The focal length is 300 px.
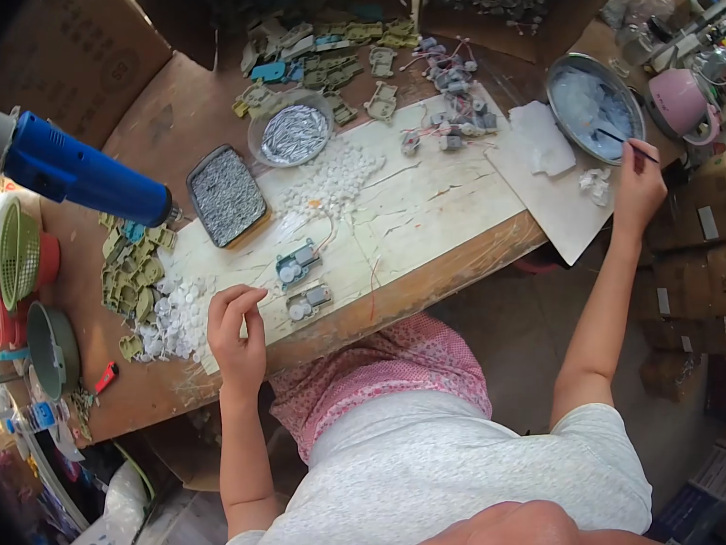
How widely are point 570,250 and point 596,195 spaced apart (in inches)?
4.16

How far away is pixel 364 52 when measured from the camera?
0.363m

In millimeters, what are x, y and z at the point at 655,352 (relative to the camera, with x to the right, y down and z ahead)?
(1533, 444, 927)

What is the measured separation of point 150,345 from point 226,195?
0.858 feet

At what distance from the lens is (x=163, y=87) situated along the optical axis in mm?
379

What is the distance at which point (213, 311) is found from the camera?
0.282 m

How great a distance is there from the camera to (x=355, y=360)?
501 millimetres

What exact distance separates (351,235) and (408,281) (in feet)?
0.299

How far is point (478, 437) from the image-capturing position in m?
0.214

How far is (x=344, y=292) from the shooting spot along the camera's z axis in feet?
1.196

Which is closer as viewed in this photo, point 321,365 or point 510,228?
point 510,228

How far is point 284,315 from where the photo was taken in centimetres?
36.7

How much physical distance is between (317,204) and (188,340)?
10.57 inches

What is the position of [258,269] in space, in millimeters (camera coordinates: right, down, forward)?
(-137, -3, 369)

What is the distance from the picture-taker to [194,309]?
36.5 cm

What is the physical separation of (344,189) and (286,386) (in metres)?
0.348

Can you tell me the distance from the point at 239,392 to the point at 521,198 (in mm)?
432

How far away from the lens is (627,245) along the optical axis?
0.241 meters

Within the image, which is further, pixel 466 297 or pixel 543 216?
pixel 466 297

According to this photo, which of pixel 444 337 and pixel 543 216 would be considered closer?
pixel 543 216

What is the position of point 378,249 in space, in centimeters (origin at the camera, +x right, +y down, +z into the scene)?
(1.9, -2.8, 36.5)
